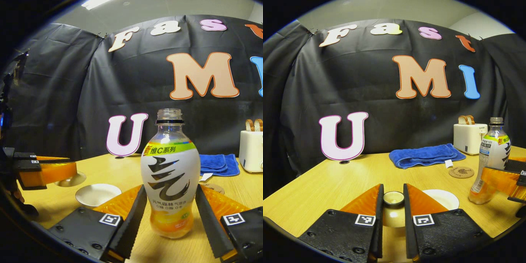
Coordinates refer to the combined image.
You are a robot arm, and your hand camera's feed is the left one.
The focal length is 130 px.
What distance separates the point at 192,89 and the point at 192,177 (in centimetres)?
64.4

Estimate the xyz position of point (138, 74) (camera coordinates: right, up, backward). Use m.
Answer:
(0.020, 0.446, -0.777)

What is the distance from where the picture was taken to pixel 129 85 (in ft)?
2.756

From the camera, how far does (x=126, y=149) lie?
0.800 metres

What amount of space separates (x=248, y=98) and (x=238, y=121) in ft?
0.562

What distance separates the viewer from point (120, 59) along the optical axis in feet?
2.822

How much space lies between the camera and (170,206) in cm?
10.2

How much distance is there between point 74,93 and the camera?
91.9 centimetres

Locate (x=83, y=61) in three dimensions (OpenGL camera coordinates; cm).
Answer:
(-52.3, 70.6, -92.2)

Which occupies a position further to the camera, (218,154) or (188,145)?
(218,154)

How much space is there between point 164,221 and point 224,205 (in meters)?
0.080

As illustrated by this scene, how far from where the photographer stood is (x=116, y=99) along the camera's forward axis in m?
0.916

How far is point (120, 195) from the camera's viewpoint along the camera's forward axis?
0.399 ft

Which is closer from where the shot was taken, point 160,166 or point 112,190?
point 160,166

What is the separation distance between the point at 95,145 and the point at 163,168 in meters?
0.904

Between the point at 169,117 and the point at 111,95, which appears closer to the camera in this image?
the point at 169,117

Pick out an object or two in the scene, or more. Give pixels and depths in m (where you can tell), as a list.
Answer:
- lid (70, 179)
- open white teacup (98, 194)
- toaster (258, 151): 0.229 m
- uncapped water bottle (170, 176)
- coaster (213, 188)

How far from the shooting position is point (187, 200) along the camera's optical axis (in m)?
0.100
